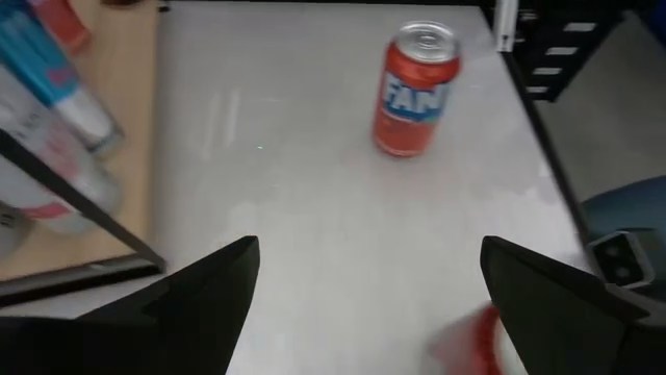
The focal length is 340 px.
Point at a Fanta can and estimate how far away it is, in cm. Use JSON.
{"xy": [415, 90], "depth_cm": 27.5}
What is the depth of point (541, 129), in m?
0.387
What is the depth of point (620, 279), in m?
0.271
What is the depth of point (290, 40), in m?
0.455
